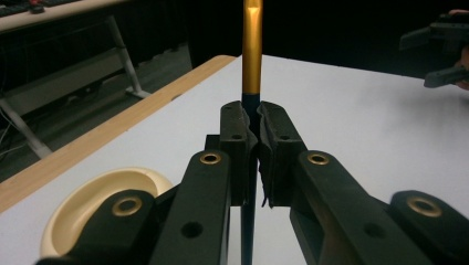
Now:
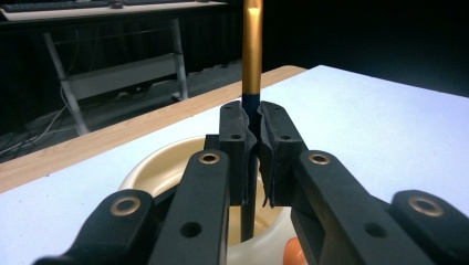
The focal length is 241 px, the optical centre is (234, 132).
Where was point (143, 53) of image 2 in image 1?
[82, 53]
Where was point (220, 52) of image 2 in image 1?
[167, 36]
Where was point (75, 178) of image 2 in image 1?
[25, 212]
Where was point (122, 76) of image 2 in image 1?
[65, 82]
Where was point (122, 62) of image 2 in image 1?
[61, 67]
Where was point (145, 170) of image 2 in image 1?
[63, 210]
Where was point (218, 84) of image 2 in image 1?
[171, 70]
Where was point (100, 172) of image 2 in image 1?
[47, 202]
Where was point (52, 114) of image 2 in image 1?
out of view
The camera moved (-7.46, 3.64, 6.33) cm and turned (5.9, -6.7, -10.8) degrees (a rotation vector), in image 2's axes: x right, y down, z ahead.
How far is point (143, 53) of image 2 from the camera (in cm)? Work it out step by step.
In image 1: (82, 53)
Lens distortion: small
With the camera's turn undone = (82, 53) rotated by (-5.9, 6.7, 10.8) degrees = (136, 61)
Shift in y = 61 - 53 = 8 px, too small to triangulate
Depth ≈ 166.9 cm
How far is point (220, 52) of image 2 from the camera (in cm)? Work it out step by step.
In image 1: (167, 36)
Lens distortion: small
With the camera's turn undone = (167, 36) rotated by (-5.9, 6.7, 10.8) degrees = (214, 58)
Shift in x = 214 - 220 = -6 px, too small to triangulate
Depth ≈ 251.1 cm
